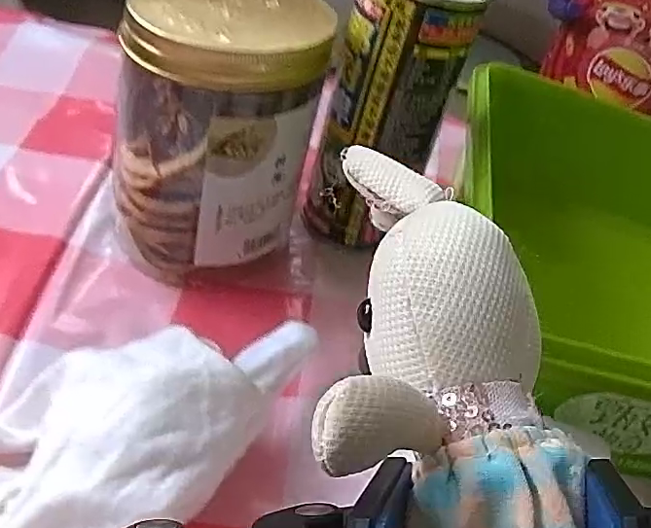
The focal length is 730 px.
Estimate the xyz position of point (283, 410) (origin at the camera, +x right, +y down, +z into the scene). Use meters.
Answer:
(-0.017, 0.054, 0.268)

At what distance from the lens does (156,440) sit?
0.205 meters

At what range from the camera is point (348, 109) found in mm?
302

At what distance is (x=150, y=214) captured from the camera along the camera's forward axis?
0.289 meters

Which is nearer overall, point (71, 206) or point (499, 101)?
point (71, 206)

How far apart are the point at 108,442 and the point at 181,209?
0.350 feet

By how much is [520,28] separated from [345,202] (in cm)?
111.0

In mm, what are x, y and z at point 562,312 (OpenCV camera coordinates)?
(114, 23, 338)

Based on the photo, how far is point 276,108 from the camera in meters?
0.260

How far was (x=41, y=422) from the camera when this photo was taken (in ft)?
0.771

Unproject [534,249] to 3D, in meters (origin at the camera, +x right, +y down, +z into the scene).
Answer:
(0.109, -0.008, 0.369)

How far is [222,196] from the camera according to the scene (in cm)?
27.7

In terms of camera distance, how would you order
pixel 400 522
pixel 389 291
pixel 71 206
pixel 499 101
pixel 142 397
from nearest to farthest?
1. pixel 400 522
2. pixel 389 291
3. pixel 142 397
4. pixel 71 206
5. pixel 499 101

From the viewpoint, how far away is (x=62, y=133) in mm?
364

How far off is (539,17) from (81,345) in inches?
47.53

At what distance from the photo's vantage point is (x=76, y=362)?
231mm

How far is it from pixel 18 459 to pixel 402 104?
0.198 m

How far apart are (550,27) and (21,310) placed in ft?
3.954

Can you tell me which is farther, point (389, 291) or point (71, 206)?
point (71, 206)

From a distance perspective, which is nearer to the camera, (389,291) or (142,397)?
(389,291)

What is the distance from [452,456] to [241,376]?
0.106 meters

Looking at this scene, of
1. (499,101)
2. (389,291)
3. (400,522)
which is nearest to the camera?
(400,522)

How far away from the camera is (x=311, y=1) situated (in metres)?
0.284
